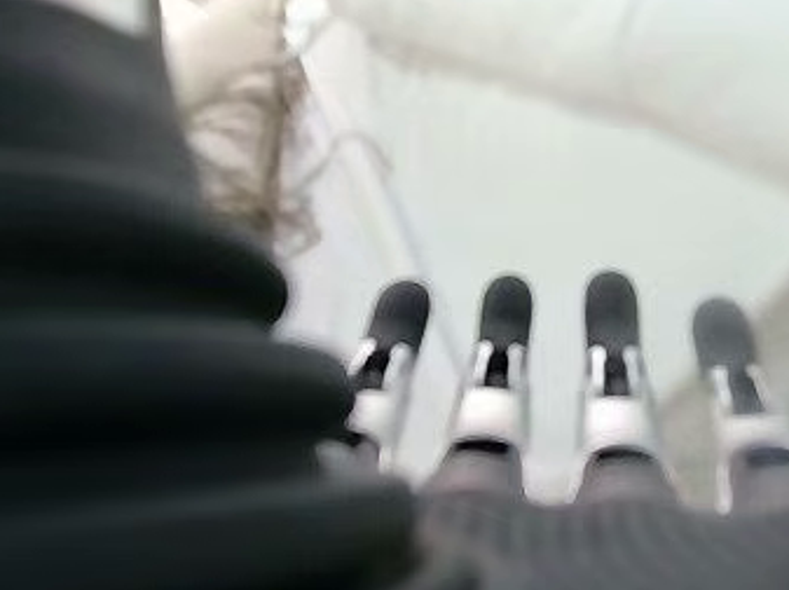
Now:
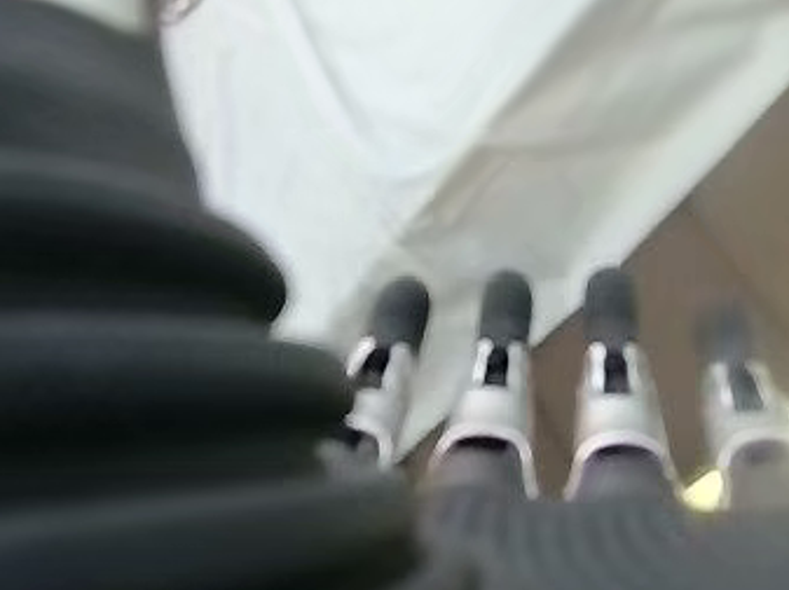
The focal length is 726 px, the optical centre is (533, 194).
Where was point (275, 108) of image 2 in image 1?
hidden
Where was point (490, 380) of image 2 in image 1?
on the gripper
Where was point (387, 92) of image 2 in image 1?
hidden
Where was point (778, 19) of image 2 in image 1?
out of view
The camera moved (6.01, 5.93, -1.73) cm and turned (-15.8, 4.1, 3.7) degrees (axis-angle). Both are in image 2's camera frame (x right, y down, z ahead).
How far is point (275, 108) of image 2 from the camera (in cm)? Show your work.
In image 1: hidden, so can't triangulate
Depth by eye ~ 64.7 cm
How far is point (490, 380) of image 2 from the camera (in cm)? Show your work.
In image 1: it moves with the camera, so can't triangulate
Depth by eye ~ 16.7 cm
